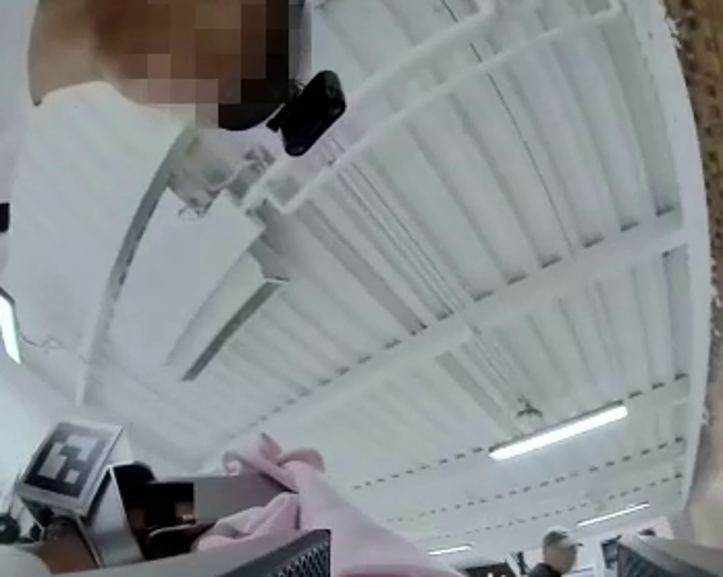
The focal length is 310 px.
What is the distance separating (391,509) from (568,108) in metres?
5.39

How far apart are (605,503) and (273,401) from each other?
532.9 cm

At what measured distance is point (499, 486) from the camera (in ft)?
11.12

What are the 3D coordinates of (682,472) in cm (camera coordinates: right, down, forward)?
(478.3, 257.5, 253.6)

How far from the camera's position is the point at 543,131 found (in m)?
1.34

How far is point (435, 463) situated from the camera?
3.21m

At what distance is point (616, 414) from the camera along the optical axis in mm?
1627

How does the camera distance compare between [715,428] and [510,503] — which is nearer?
[715,428]

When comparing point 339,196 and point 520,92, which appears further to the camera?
point 339,196

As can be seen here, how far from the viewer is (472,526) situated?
4.33 metres

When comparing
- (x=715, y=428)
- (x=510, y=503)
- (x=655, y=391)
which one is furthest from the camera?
(x=510, y=503)

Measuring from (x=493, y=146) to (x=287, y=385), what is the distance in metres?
2.39

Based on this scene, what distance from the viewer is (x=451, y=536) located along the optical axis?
471.9 cm

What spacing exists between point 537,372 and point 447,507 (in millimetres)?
3371

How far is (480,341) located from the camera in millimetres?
2079

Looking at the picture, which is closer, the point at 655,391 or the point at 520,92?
the point at 520,92

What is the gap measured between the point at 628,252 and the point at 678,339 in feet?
3.91

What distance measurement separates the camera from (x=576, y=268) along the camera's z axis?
1501 millimetres

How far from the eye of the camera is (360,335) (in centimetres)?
228.8

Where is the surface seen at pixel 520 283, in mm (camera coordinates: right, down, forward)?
(926, -68, 1740)

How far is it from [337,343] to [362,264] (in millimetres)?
703

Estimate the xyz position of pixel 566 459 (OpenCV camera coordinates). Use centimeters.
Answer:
(237.2, 198.6, 279.3)

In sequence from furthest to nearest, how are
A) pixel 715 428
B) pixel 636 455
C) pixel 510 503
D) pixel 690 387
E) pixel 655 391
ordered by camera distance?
pixel 510 503 > pixel 636 455 > pixel 655 391 > pixel 690 387 > pixel 715 428
